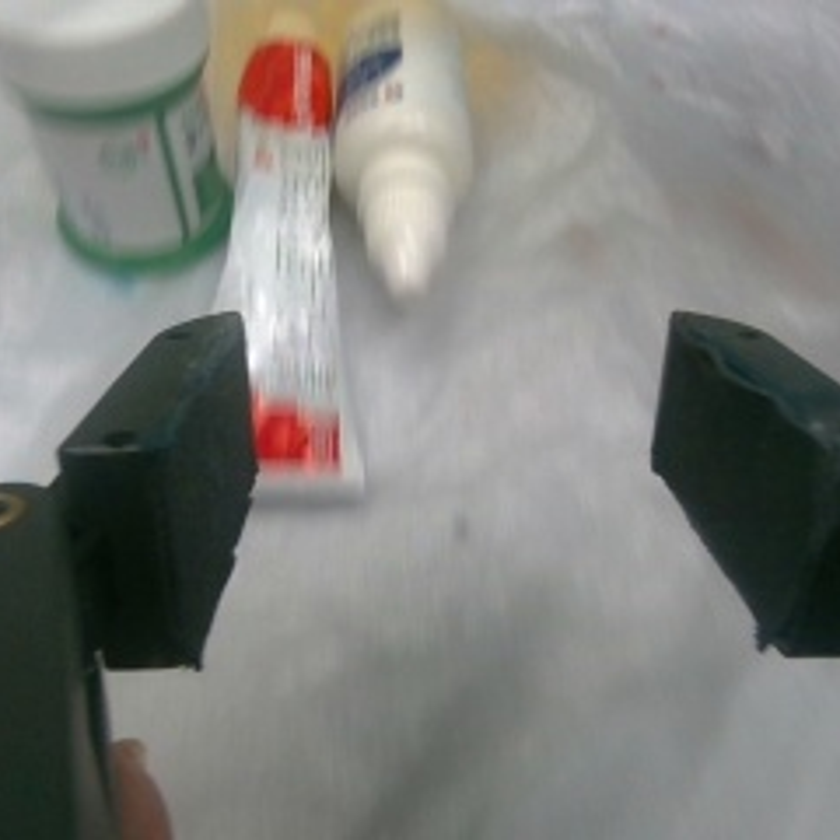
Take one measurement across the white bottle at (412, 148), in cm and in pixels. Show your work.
Real span: about 3.0 cm
Endpoints: (337, 148), (470, 148)
Span in the image = 470 - 337 = 133 px
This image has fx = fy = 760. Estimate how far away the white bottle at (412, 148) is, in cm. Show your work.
Distance = focal length * real span / span in the image = 760 * 3.0 / 133 = 17.1 cm
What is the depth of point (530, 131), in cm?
19.7
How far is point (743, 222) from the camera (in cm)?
18.8
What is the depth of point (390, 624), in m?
0.13
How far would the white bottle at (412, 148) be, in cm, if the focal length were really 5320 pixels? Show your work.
Distance = focal length * real span / span in the image = 5320 * 3.0 / 133 = 120.0 cm
